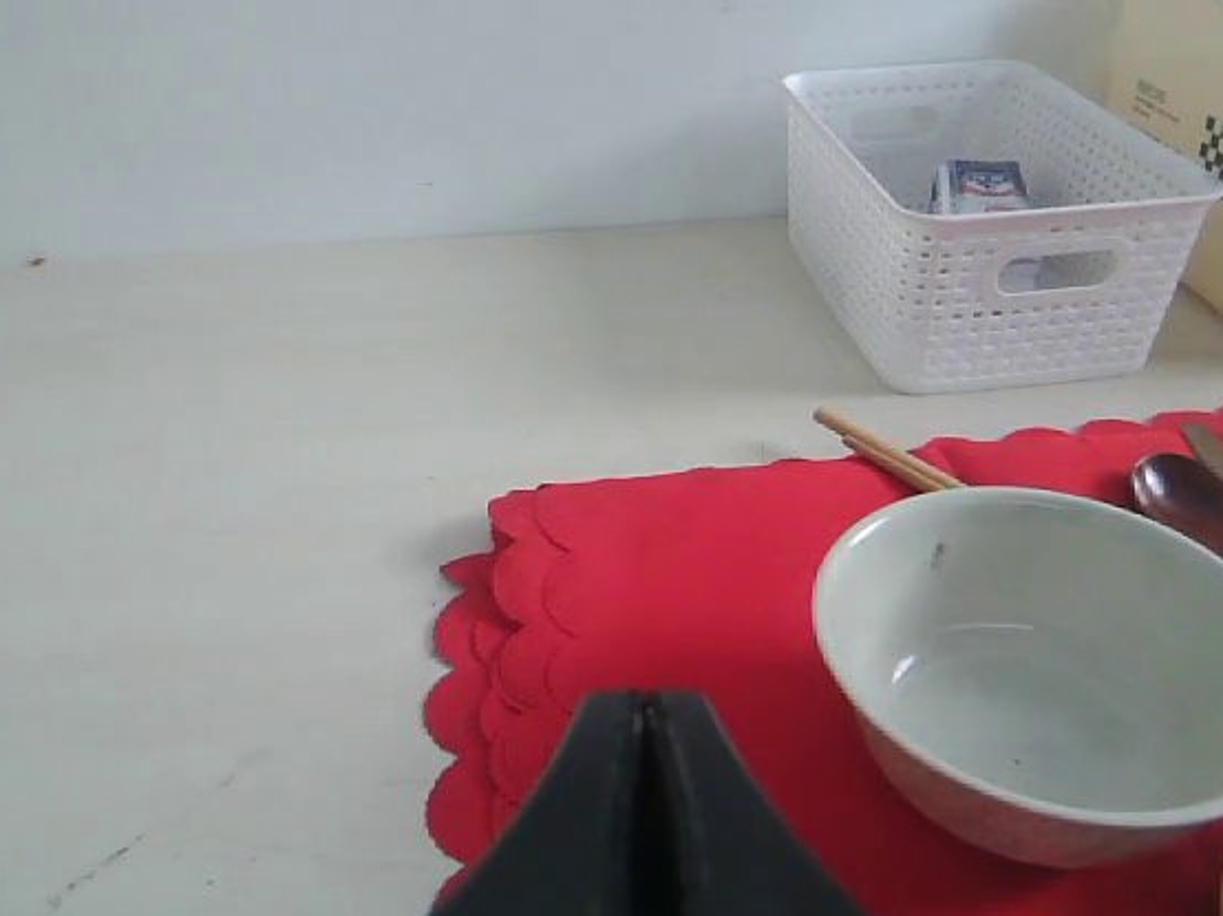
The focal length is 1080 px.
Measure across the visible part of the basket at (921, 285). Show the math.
True size ≈ 21.9 cm
Edge pixels: (791, 238), (1206, 210)
Size in the image = √((1206 - 791)² + (238 - 210)²) = 416 px
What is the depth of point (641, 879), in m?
0.097
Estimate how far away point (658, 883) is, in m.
0.096
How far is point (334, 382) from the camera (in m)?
0.523
